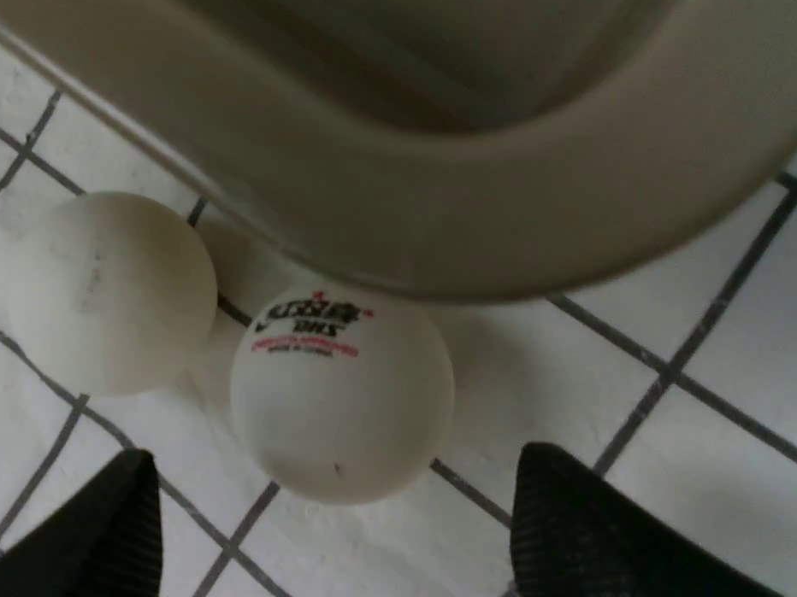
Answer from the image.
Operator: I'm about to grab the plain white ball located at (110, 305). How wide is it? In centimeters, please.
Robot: Roughly 3.9 centimeters.
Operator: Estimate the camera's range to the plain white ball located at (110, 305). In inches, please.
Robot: Roughly 5.5 inches.
